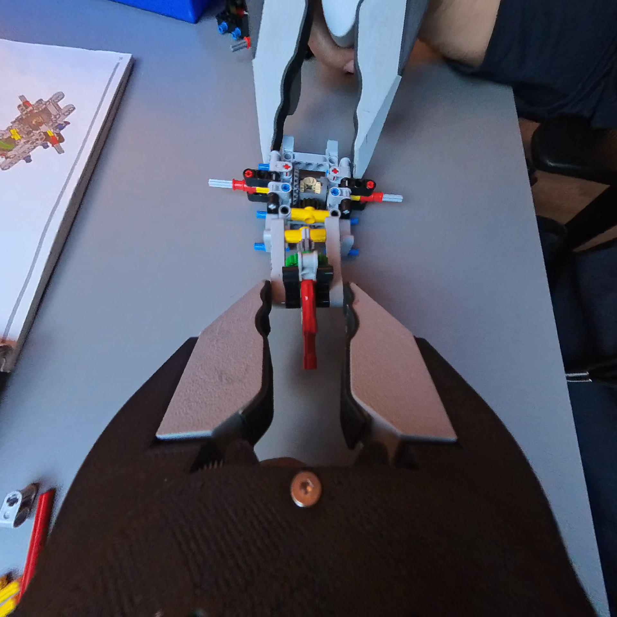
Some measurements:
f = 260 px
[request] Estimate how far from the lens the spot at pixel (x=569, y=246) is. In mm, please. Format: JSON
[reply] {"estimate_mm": 287}
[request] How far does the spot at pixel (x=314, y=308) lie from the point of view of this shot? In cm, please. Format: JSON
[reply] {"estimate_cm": 12.7}
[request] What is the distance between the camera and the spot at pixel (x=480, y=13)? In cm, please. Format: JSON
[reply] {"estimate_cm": 21.7}
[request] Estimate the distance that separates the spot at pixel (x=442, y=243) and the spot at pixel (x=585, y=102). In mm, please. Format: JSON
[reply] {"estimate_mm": 250}
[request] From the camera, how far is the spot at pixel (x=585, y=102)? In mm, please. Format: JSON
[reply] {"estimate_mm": 263}
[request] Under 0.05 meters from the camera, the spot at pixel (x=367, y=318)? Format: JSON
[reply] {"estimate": false}
